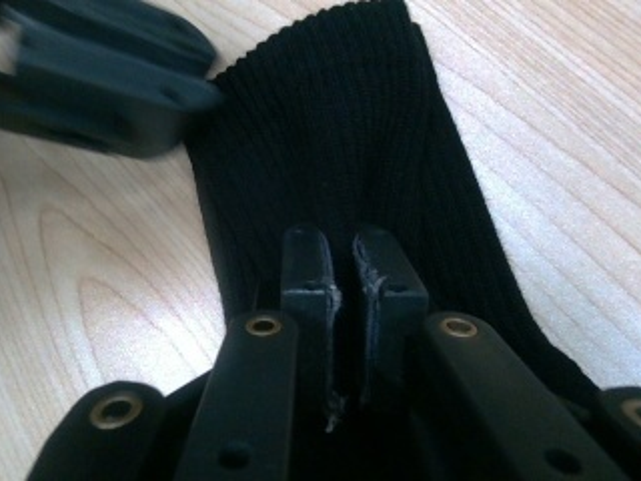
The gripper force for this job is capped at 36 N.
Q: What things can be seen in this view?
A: Black ribbed fabric item, gripper jaws, another dark gripper-like part, wood-grain surface
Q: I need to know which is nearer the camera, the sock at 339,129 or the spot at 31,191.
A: sock at 339,129
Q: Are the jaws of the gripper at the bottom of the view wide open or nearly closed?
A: Nearly closed, with a narrow gap
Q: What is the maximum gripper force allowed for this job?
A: 36 N
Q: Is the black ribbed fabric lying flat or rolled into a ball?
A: Lying flat
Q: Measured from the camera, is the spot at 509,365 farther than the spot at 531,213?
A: no
